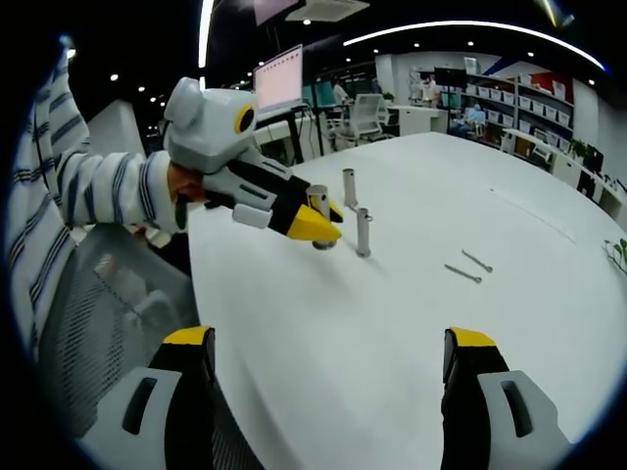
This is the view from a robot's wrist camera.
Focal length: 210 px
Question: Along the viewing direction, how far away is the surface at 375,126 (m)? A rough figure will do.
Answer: Roughly 2.24 meters

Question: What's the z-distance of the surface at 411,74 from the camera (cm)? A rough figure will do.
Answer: Roughly 376 centimeters

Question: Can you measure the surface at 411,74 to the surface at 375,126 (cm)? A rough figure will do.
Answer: Roughly 367 centimeters

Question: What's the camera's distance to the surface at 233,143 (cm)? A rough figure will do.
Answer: Roughly 15 centimeters

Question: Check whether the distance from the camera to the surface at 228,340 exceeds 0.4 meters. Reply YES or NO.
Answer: NO

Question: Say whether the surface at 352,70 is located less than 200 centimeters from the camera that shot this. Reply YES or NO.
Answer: NO

